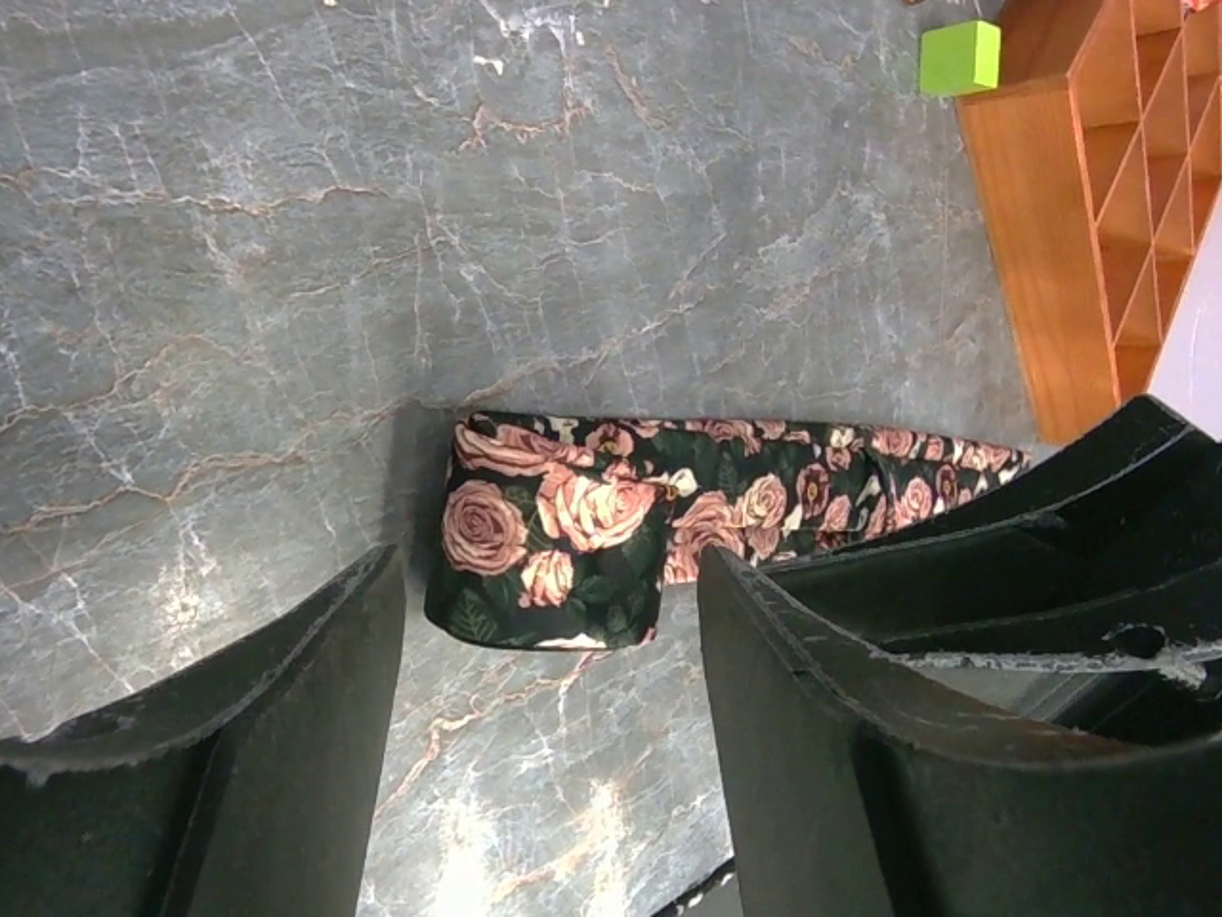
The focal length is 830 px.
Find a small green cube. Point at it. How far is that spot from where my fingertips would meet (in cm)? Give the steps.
Where the fingertips would meet: at (550, 564), depth ~ 14.9 cm
Small green cube: at (961, 46), depth ~ 34.7 cm
Ahead = object depth - fingertip depth = 34.7 - 14.9 = 19.8 cm
Right of the fingertips ~ 17.1 cm
Down from the fingertips ~ -19.4 cm
Straight-line distance = sqrt(ahead**2 + right**2 + down**2) = sqrt(19.8**2 + 17.1**2 + (-19.4)**2) = 32.6 cm
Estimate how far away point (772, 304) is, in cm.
30.8
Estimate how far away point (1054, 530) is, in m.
0.204
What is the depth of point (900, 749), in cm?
6.2
